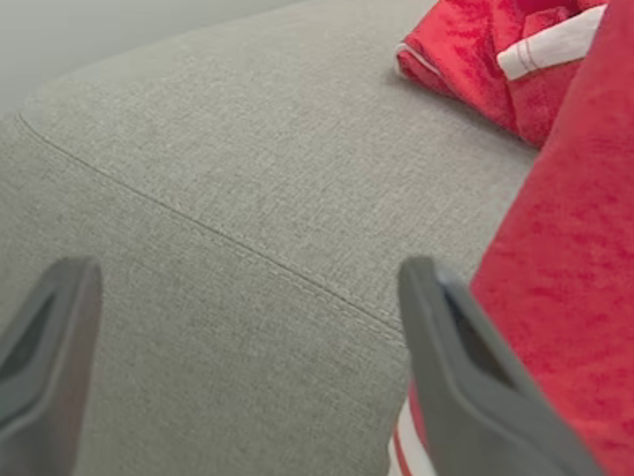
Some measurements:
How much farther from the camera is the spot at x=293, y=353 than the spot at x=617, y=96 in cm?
~15.5 cm
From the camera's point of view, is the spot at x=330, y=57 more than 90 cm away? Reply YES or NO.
NO
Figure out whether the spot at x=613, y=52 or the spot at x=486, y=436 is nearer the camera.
The spot at x=486, y=436
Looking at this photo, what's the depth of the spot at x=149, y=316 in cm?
~38.8 cm
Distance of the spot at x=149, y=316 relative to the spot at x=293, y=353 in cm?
~8.1 cm
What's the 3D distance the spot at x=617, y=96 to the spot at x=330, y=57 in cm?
~34.9 cm
